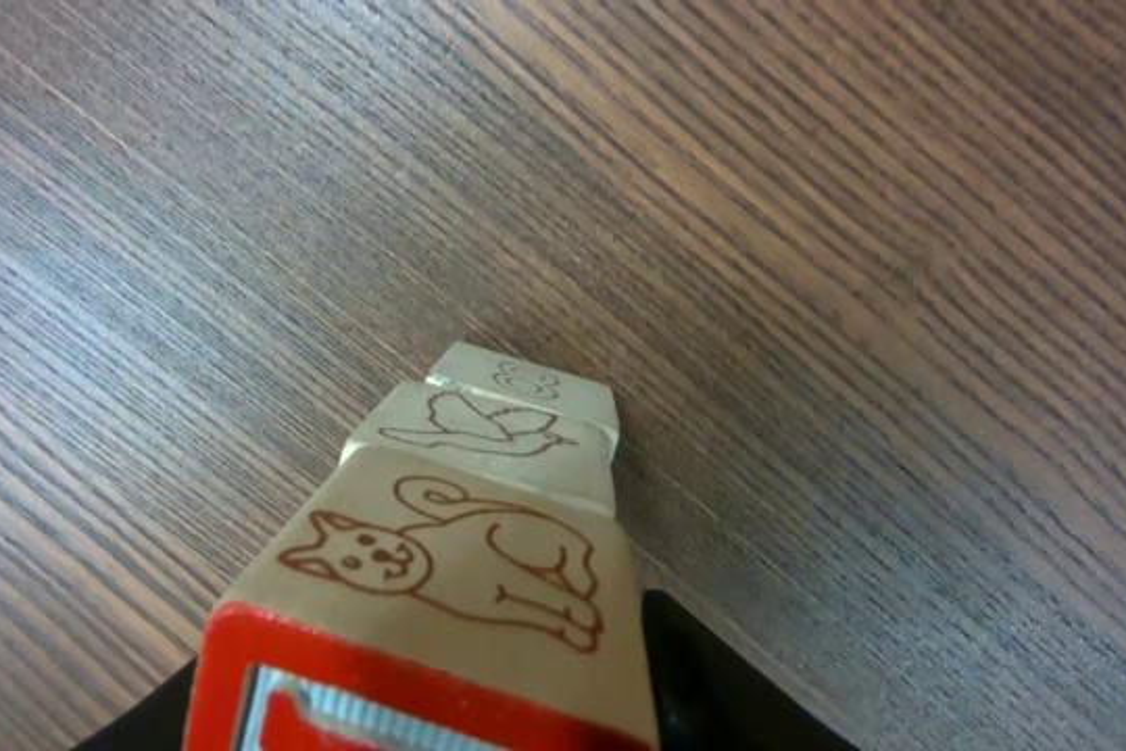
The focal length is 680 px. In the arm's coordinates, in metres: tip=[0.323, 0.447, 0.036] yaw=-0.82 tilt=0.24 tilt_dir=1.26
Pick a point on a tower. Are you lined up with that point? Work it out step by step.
Tower: at (478, 547)
Spot straight below the gripper: (499, 496)
Error right in the image ≈ 0.004 m
Error up in the image ≈ 0.025 m (as if seen from straight overhead; perspective puts the point's pixel below the landing spot)
Image right, in the arm's axes = (cos(yaw), sin(yaw)) = (cos(-0.82), sin(-0.82)) = (0.682, -0.731)
Image up, in the arm's axes = (-sin(yaw), cos(yaw)) = (0.731, 0.682)
Move = error right × image right + error up × image up = 0.004 × (0.682, -0.731) + 0.025 × (0.731, 0.682) = (0.021, 0.014) m
New position = tip + move = (0.323, 0.447) + (0.021, 0.014) = (0.344, 0.461) m
Distance to move = √(0.021² + 0.014²) = 0.025 m
Lined up (within 0.02 m)? 0.025 ≥ 0.02, so no
